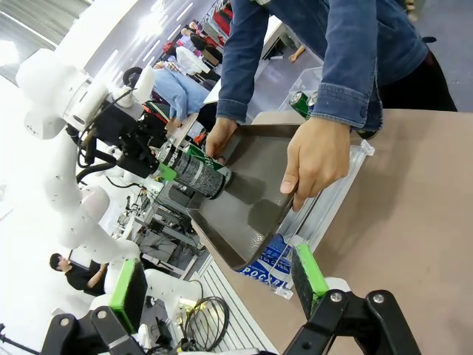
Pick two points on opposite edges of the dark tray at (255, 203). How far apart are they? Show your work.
Real span ≈ 30.4 cm
Edges: (214, 246), (292, 125)
Span in the image = sqrt((292 - 214)^2 + (246 - 125)^2) = 144 px
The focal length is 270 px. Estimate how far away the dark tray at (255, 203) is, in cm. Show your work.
Depth = focal length * real span / span in the image = 270 * 30.4 / 144 = 57.0 cm
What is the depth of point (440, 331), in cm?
25.9
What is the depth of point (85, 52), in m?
3.34
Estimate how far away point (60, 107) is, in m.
0.35
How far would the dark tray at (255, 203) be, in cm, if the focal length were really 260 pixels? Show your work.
Depth = focal length * real span / span in the image = 260 * 30.4 / 144 = 54.9 cm
